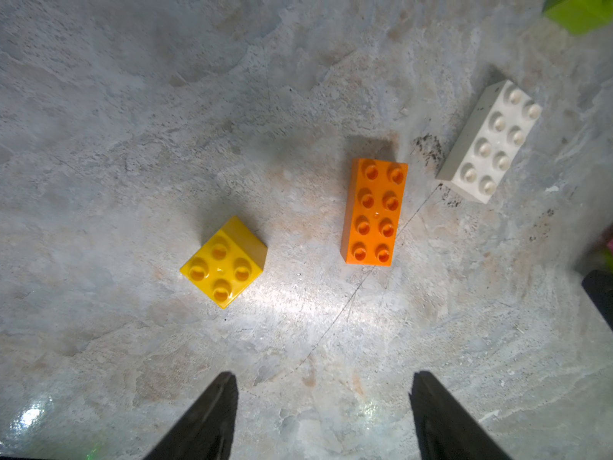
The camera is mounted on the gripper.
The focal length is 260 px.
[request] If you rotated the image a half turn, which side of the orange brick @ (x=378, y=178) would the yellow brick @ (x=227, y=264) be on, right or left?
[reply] right
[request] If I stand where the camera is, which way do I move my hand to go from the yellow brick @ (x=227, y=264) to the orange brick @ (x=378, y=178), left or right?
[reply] right
